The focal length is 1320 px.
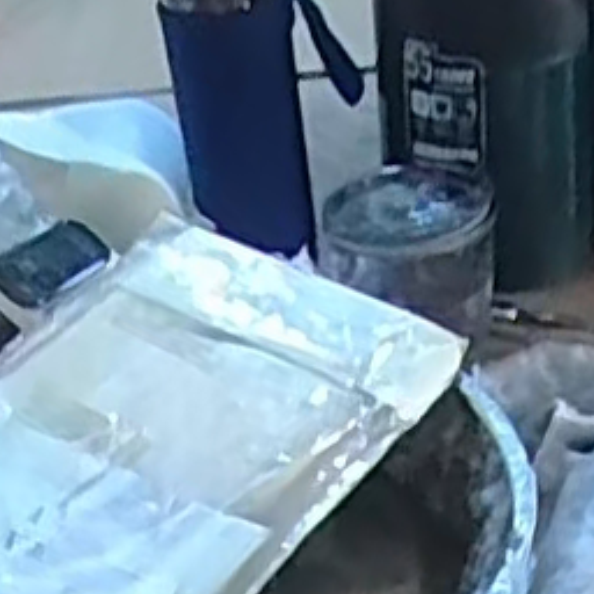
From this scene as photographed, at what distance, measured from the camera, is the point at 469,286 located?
0.66 metres

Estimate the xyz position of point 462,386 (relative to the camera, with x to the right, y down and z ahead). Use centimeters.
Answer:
(7.2, 3.9, 57.2)

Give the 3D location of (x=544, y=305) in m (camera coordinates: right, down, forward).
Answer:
(0.142, 0.005, 0.758)

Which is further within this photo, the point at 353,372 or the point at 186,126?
the point at 186,126

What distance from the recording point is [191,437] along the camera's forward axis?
0.54 m

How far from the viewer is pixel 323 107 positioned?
3.193ft

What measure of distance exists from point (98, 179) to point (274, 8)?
0.16 m

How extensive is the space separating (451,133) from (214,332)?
0.736ft

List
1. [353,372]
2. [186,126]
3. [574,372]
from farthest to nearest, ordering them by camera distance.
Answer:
1. [186,126]
2. [574,372]
3. [353,372]

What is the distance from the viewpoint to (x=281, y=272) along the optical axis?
2.013 ft

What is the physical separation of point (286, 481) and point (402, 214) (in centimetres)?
18.0

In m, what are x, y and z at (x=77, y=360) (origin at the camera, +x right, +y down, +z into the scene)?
(-0.097, 0.028, 0.588)

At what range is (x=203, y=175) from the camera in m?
0.85

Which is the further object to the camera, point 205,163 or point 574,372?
point 205,163

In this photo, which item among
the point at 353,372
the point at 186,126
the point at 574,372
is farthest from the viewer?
the point at 186,126

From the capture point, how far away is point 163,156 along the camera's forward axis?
2.776 feet

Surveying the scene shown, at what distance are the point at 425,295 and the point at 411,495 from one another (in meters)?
0.11

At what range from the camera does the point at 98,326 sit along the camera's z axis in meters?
0.61

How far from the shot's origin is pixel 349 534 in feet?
1.91

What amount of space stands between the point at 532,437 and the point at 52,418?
224mm

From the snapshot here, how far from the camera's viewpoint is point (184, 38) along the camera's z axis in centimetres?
79.6

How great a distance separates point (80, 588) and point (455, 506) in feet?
0.57
